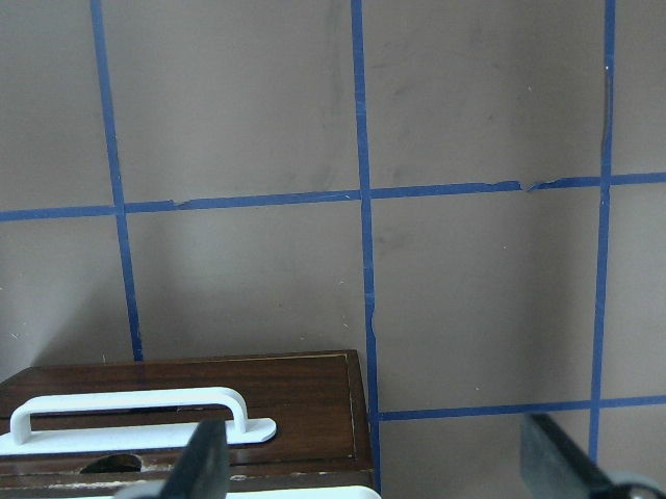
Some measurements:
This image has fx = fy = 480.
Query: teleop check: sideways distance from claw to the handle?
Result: Probably 10.1 cm to the left.
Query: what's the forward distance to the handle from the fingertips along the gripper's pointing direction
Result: Approximately 17.9 cm.
